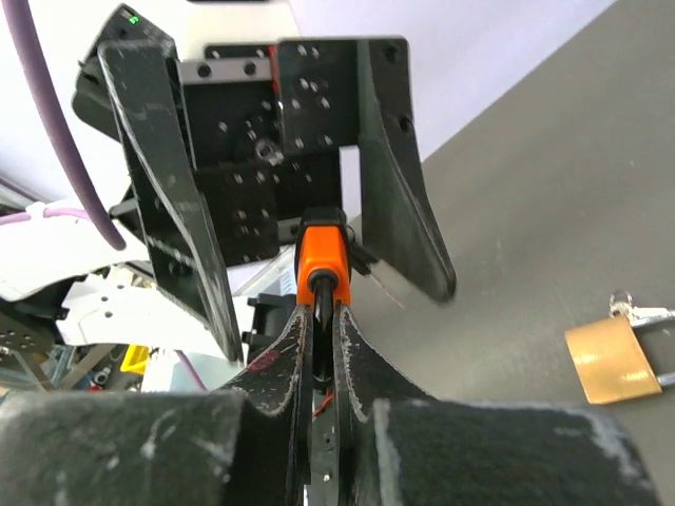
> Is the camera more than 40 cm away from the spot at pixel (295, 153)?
No.
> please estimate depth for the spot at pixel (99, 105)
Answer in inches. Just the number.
9.3
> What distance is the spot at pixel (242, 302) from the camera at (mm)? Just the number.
469
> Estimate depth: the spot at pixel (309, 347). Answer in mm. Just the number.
105
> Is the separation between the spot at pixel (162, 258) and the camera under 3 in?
No.
